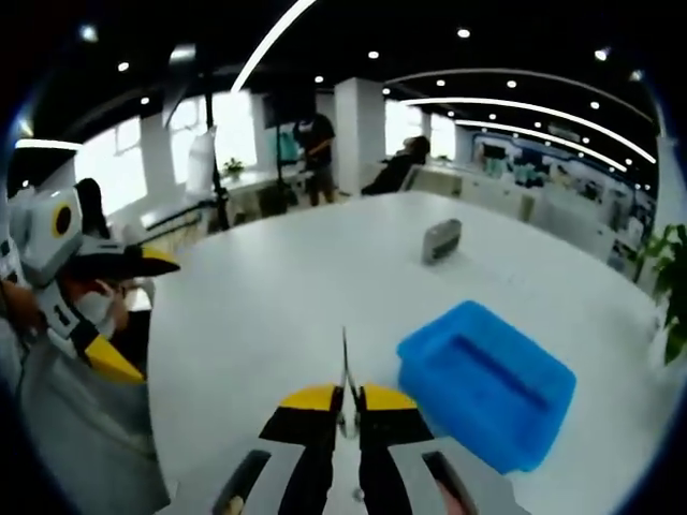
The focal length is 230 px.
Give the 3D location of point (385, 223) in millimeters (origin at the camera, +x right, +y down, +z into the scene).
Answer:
(111, -141, 630)

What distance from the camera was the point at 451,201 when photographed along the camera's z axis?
923 mm

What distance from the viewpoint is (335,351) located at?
25.3 centimetres

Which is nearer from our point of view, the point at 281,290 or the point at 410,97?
the point at 281,290

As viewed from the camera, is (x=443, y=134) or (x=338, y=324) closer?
(x=338, y=324)

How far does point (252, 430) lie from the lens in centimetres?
16.1

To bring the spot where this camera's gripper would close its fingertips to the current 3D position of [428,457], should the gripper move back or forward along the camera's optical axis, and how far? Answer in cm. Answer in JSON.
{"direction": "back", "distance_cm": 7.8}

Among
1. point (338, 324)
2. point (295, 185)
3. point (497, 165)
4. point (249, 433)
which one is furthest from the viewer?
point (497, 165)

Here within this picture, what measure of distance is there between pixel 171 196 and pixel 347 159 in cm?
318.9

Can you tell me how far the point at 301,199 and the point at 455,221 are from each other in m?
2.03

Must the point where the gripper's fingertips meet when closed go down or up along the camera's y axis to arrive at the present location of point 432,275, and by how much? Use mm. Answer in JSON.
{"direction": "up", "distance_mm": 58}

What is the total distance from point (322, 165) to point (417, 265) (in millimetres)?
2092

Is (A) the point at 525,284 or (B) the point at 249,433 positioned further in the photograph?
(A) the point at 525,284

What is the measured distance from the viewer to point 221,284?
1.231 ft

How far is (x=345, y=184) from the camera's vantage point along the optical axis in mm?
3905

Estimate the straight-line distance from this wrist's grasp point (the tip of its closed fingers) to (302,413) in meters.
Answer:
0.06

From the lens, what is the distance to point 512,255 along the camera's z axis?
1.498 ft

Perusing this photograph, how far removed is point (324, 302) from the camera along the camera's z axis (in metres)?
0.33

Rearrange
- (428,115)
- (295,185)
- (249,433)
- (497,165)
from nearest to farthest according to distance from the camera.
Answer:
(249,433)
(295,185)
(497,165)
(428,115)

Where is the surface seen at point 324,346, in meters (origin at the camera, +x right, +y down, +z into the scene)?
(-0.026, 0.086, 0.260)

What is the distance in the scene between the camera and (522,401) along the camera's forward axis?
16.0 centimetres

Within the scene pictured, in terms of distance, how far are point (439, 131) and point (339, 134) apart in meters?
2.94

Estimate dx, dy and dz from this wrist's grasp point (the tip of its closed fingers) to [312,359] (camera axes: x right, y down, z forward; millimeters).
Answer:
(-42, 36, 116)

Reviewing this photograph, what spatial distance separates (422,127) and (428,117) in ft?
1.17

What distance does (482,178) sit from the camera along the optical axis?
6.573ft

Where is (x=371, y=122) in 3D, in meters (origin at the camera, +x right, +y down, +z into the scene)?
(0.427, -2.546, 3.229)

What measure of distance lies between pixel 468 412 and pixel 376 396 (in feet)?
0.34
